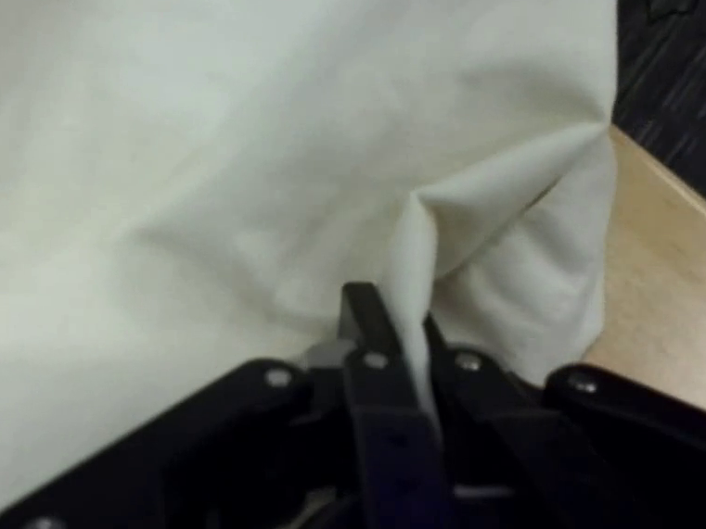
point (x=453, y=85) distance from lens = 19 cm
measured distance point (x=36, y=503) to point (x=203, y=378) = 10 cm
depth at point (x=430, y=399) = 13 cm
point (x=36, y=503) distance to camera = 8 cm
point (x=298, y=419) depth from viewpoint = 12 cm
